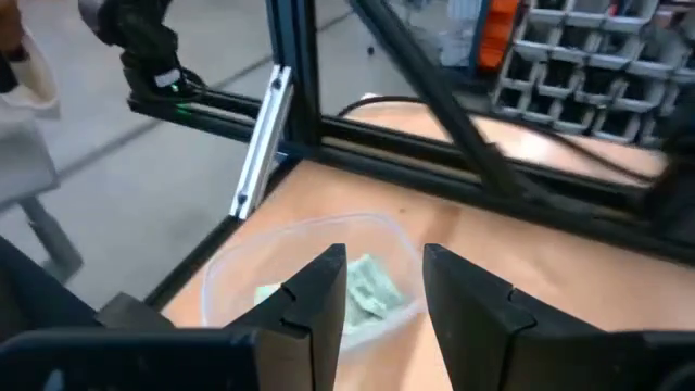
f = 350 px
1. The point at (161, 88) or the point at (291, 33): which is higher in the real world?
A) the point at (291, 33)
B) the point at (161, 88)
A)
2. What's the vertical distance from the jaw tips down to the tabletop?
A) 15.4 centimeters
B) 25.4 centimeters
A)
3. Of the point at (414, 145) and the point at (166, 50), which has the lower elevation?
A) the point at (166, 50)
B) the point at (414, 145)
B)
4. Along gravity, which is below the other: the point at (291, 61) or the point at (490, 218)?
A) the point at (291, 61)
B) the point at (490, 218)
B)
